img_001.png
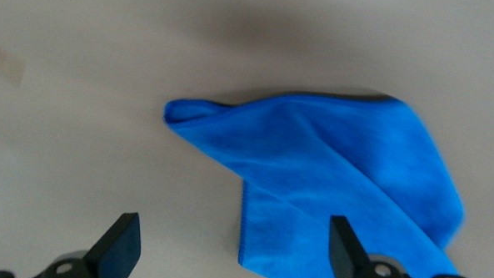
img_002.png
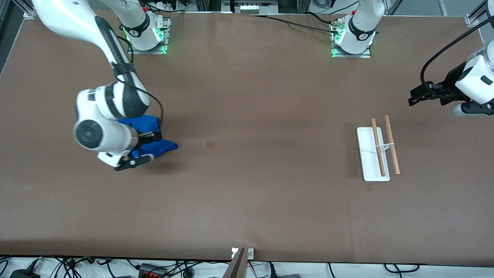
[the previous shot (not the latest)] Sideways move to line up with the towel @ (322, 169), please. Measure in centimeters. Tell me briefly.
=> Just about 6.2 cm right.
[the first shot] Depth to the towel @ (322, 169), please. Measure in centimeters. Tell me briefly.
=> 25.4 cm.
